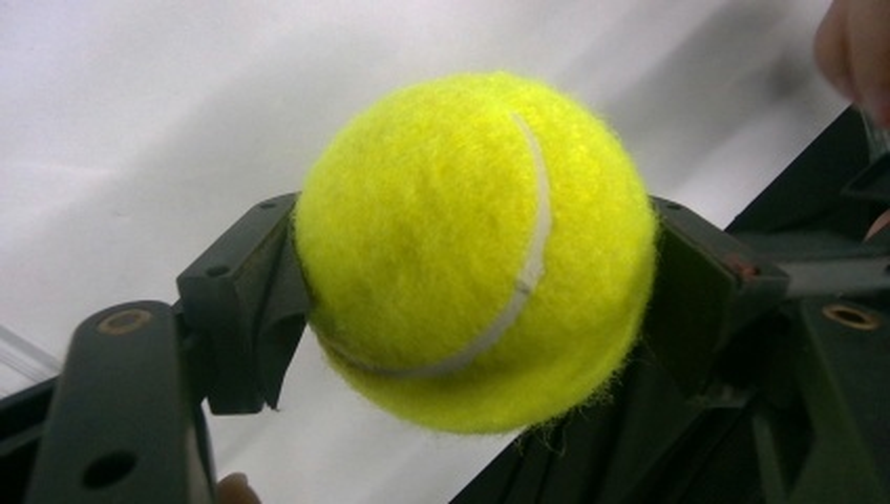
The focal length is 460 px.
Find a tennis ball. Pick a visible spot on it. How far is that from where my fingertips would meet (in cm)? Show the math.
Where the fingertips would meet: at (465, 232), depth ≈ 10.8 cm
Tennis ball: at (473, 217), depth ≈ 7.6 cm
Ahead = object depth − fingertip depth = 7.6 − 10.8 = -3.2 cm
Right of the fingertips ≈ 0.0 cm
Down from the fingertips ≈ -0.1 cm
Distance = √(ahead² + right² + down²) = √((-3.2)² + 0.0² + (-0.1)²) = 3.2 cm
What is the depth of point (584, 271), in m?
0.078
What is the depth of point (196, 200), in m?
0.139
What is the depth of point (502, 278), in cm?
7.6
